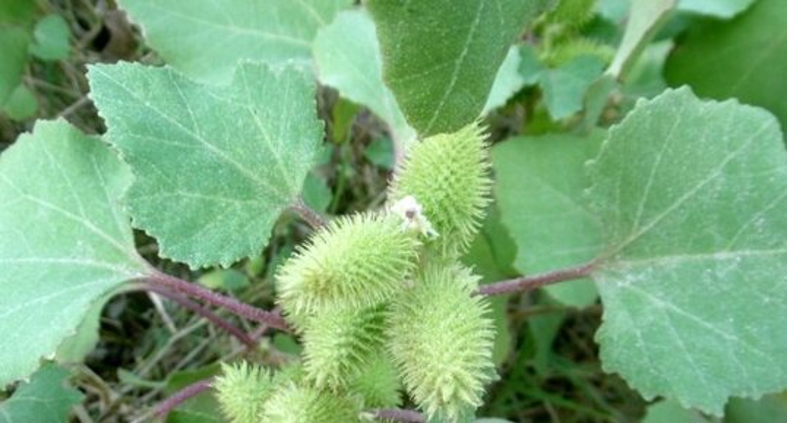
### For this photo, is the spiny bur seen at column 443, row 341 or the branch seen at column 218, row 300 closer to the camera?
The spiny bur.

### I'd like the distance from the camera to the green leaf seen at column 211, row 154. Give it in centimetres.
28.1 centimetres.

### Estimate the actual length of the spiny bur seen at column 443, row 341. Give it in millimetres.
25 millimetres.

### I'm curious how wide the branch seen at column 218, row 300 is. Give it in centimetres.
0.2 centimetres.

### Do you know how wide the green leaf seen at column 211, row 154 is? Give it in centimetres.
4.2 centimetres.

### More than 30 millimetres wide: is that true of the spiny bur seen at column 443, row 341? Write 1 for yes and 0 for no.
0

